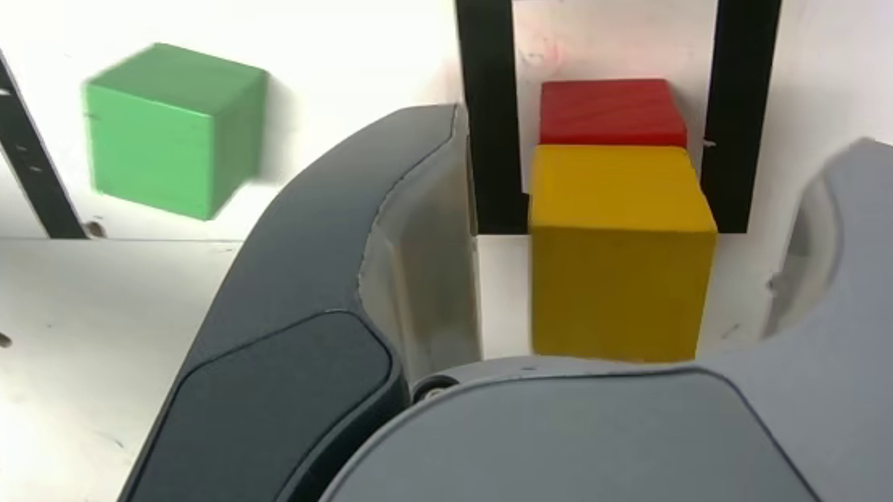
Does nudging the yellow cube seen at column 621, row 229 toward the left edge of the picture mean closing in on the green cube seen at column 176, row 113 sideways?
yes
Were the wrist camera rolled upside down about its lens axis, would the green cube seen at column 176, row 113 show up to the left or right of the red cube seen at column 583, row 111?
right
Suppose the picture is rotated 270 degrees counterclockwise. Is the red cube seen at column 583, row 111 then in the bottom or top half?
bottom
